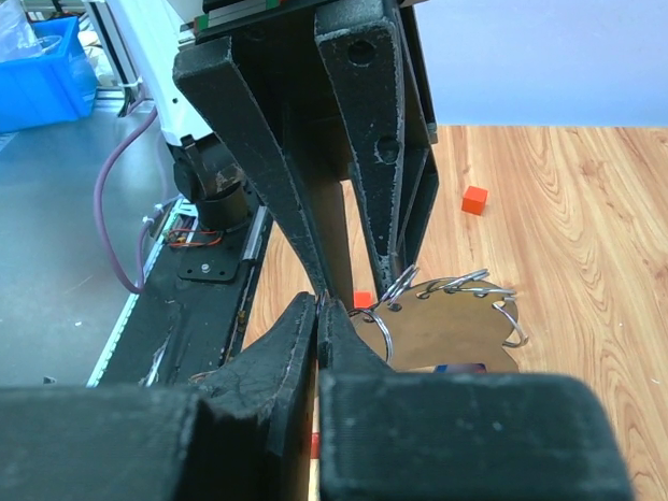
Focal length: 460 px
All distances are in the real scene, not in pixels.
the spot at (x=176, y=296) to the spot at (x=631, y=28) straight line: 28.5 inches
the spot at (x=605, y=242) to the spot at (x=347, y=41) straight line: 21.3 inches
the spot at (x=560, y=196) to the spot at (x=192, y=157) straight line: 18.5 inches
